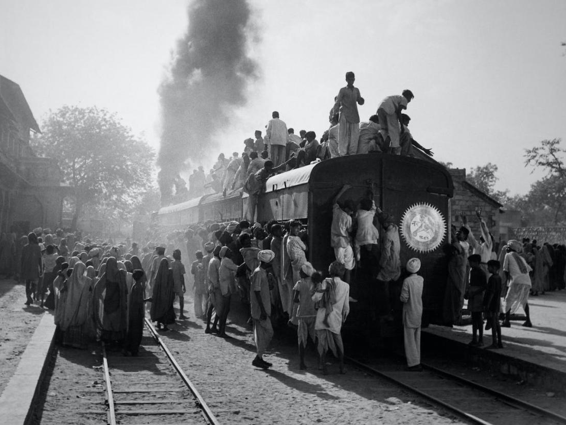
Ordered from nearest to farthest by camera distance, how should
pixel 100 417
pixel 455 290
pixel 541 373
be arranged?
pixel 100 417
pixel 541 373
pixel 455 290

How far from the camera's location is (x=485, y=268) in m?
12.1

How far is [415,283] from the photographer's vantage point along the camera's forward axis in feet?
29.4

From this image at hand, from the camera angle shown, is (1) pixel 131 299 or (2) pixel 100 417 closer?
(2) pixel 100 417

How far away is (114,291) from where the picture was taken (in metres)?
10.3

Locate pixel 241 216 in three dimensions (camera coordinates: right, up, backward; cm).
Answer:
(-107, -9, -1532)

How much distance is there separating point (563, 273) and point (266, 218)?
1520 cm

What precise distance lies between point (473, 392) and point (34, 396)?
17.8 ft

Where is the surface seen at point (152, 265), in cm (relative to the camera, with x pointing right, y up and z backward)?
(-310, -124, -1422)

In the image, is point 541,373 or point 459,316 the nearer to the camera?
point 541,373

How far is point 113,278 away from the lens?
1028 cm

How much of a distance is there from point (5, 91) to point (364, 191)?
3114 cm

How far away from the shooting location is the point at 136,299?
10182 mm

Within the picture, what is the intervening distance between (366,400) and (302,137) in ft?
34.5

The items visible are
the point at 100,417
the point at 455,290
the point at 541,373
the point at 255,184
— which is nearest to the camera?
the point at 100,417

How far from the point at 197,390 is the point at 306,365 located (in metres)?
2.33

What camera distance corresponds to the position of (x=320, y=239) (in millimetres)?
9607

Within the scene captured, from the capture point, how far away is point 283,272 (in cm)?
987

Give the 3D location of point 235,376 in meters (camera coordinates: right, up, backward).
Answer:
(-0.67, -2.34, -8.62)

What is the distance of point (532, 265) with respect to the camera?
20.1 m

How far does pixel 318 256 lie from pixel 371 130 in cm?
323

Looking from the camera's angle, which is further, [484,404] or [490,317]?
[490,317]

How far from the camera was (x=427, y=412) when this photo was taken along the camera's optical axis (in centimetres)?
684
